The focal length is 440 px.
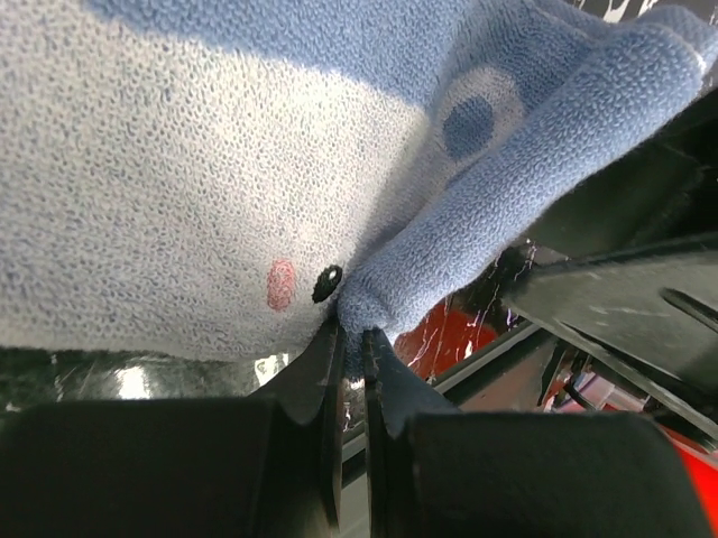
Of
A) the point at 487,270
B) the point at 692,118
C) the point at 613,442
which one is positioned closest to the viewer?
the point at 613,442

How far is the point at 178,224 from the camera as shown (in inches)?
3.77

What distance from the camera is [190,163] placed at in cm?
9.0

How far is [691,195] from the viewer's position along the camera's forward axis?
0.159 metres

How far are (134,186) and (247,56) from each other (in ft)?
0.113

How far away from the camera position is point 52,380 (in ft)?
0.328

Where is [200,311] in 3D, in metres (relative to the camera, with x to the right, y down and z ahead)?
(-0.041, 0.010, 0.110)

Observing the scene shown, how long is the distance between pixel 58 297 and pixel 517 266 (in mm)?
223

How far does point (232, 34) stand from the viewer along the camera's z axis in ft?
0.274

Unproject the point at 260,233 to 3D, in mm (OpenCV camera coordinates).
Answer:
(-25, -10, 111)

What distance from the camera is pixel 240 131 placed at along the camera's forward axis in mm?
94

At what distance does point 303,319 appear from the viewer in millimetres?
138

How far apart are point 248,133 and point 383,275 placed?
0.059 metres

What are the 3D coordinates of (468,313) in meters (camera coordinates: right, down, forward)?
(0.058, 0.022, 0.235)

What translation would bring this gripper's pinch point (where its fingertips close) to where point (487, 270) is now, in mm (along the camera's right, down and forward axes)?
(68, -21, 79)

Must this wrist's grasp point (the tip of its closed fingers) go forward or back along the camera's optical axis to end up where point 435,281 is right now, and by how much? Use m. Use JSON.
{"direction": "back", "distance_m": 0.019}

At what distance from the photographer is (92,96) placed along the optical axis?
0.241 ft

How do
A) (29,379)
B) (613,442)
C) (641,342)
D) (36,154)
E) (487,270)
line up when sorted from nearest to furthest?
(613,442), (36,154), (29,379), (641,342), (487,270)

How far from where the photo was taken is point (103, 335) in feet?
0.317

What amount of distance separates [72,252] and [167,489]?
70 millimetres

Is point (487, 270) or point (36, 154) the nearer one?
point (36, 154)

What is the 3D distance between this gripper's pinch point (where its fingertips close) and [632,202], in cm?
11.5

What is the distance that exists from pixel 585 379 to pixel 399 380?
1.460 feet

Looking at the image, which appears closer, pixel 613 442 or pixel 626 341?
pixel 613 442

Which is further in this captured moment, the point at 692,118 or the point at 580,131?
the point at 692,118

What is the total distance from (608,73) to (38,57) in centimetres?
12.6

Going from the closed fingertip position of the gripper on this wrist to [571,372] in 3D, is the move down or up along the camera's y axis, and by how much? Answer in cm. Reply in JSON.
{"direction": "down", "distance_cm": 8.0}
